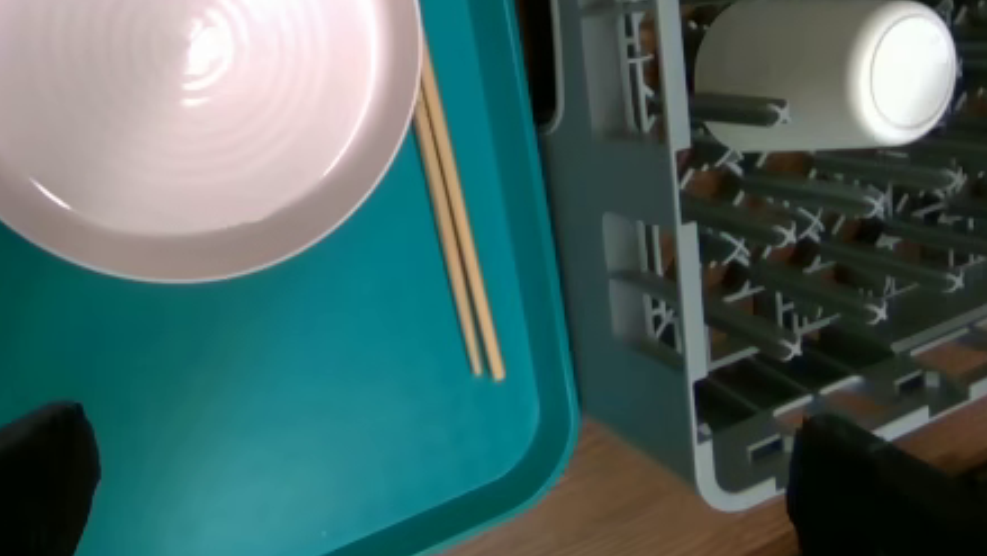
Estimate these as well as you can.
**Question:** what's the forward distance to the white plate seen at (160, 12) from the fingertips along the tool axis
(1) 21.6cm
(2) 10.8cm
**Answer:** 1

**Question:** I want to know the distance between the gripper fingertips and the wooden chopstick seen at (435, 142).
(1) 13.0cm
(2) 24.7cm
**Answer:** 2

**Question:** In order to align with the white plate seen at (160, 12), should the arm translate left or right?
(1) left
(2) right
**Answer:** 1

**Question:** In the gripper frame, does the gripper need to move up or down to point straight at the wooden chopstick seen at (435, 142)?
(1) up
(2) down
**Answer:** 2

